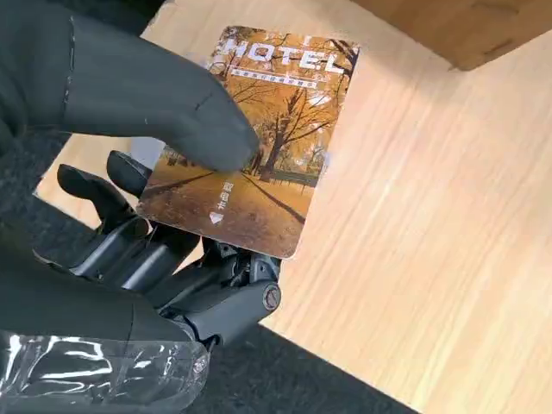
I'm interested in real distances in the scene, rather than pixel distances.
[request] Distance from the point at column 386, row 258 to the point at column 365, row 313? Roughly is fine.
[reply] 5 cm
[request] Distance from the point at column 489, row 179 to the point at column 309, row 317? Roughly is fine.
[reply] 20 cm
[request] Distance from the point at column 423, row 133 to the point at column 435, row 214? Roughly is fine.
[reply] 7 cm
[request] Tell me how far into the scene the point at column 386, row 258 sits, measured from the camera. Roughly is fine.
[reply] 31 cm
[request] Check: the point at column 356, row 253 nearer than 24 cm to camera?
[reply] Nope
